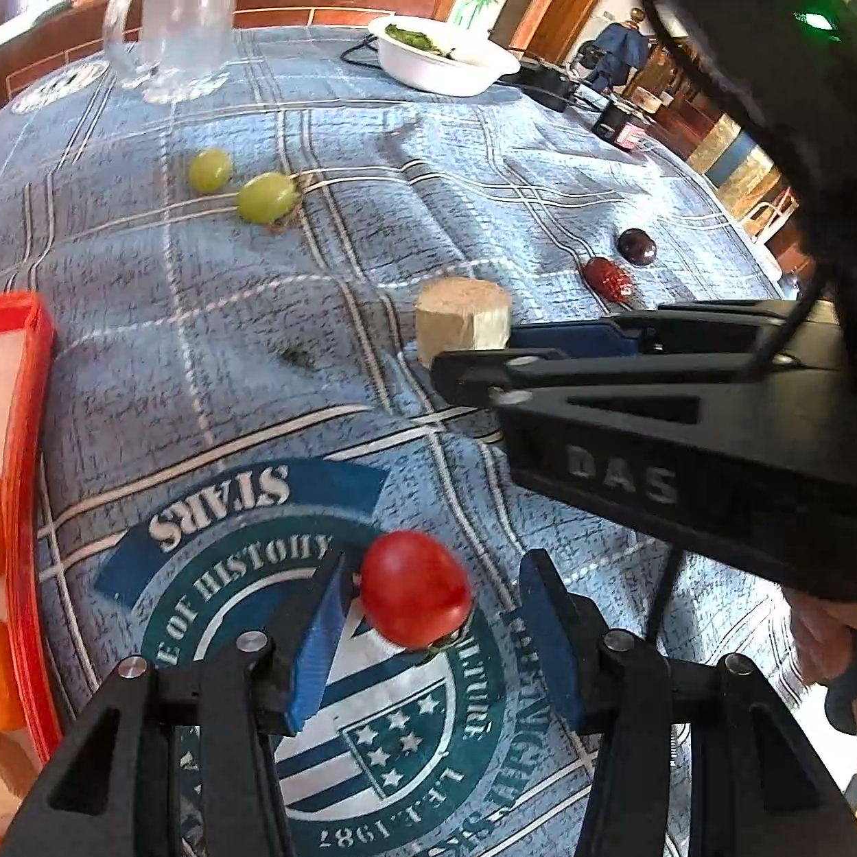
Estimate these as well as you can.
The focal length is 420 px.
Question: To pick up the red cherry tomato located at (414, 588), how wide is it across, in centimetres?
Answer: My estimate is 3.5 centimetres.

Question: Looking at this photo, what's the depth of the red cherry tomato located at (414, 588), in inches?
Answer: The depth is 4.3 inches.

